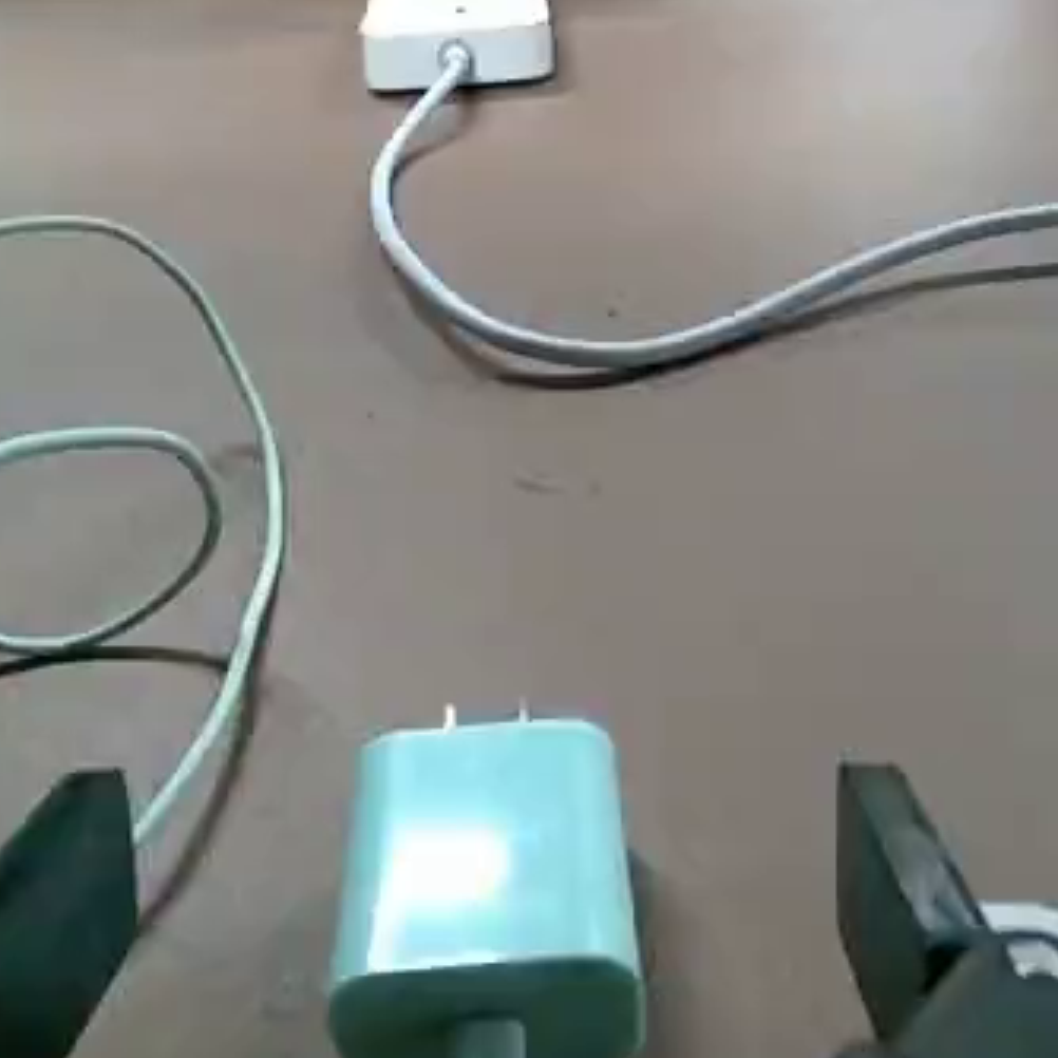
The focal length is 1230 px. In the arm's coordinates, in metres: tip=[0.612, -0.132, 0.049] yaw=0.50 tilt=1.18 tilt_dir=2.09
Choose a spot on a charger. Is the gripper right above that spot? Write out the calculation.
Charger: at (492, 901)
Spot straight below the gripper: (509, 892)
Error right in the image ≈ -0.002 m
Error up in the image ≈ -0.002 m
Image right, in the arm's axes = (cos(yaw), sin(yaw)) = (cos(0.50), sin(0.50)) = (0.878, 0.479)
Image up, in the arm's axes = (-sin(yaw), cos(yaw)) = (-0.479, 0.878)
Move = error right · image right + error up · image up = -0.002 · (0.878, 0.479) + (-0.002) · (-0.479, 0.878) = (-0.001, -0.003) m
Target = tip + move = (0.612, -0.132) + (-0.001, -0.003) = (0.611, -0.135) m
Length of the move = √((-0.001)² + (-0.003)²) = 0.003 m
Lined up (within 0.02 m)? 0.003 < 0.02, so yes
